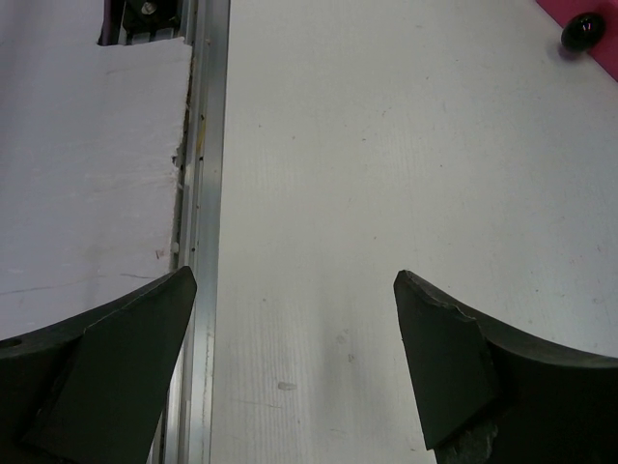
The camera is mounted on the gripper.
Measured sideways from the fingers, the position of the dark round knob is 23.5 centimetres to the right.
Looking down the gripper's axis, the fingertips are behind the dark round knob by 25.2 centimetres.
